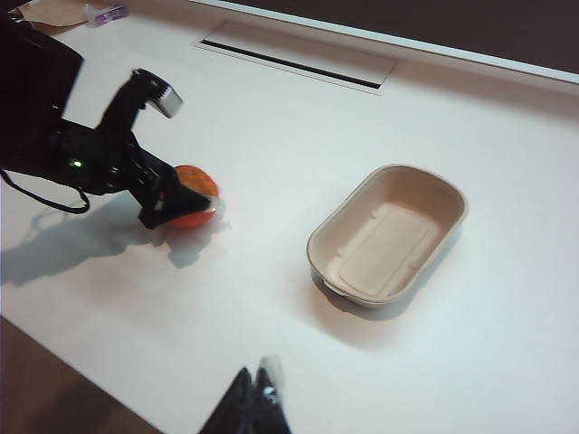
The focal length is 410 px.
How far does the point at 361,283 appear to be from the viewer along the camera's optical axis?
0.44 metres

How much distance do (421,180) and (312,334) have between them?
8.60 inches

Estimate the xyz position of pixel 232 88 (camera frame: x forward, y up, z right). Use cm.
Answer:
(70.2, 21.7, -10.5)

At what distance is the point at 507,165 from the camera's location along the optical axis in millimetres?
545

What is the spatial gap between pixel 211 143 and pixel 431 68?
39.4 cm

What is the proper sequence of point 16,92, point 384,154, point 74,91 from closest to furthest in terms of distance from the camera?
1. point 16,92
2. point 384,154
3. point 74,91

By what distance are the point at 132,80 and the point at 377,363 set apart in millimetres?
344

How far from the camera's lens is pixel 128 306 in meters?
0.45

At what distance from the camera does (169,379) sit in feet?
1.29

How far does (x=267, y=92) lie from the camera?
0.69 meters

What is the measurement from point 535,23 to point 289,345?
1.908 feet

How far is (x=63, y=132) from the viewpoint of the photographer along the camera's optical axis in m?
0.36

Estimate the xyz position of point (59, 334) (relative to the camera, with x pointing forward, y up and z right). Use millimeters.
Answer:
(429, -124, -244)

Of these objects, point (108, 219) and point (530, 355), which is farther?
point (108, 219)

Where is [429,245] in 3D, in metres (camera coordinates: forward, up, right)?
(0.464, -0.034, 0.152)

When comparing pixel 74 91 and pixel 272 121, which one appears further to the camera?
pixel 74 91

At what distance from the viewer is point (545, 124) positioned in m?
0.59

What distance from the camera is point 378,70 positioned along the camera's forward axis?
0.71 meters

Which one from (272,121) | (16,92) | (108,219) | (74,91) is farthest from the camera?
(74,91)

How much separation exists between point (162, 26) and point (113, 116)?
58.9cm

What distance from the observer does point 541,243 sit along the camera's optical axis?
46.3cm

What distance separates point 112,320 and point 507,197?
18.84 inches

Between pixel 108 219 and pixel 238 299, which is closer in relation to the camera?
pixel 238 299
